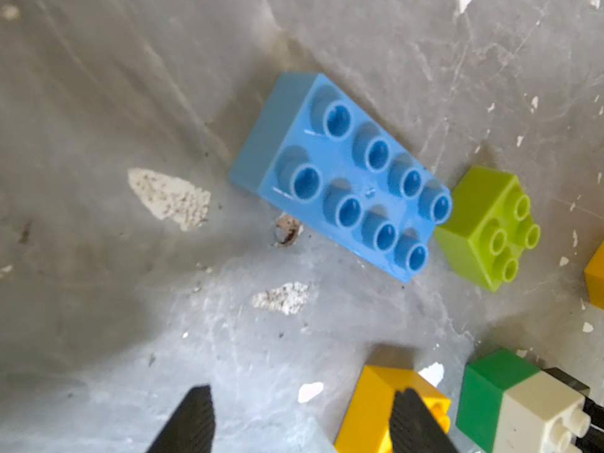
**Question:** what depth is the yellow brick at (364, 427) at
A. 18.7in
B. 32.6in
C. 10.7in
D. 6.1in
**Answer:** D.

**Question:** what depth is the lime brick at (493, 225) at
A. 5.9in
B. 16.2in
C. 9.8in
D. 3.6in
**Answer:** A.

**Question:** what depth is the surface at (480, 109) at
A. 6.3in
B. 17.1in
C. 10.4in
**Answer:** A.

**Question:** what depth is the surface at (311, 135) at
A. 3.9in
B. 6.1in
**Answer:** A.

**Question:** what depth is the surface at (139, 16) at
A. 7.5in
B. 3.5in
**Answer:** B.

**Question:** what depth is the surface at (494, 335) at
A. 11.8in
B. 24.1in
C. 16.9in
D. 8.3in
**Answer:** D.

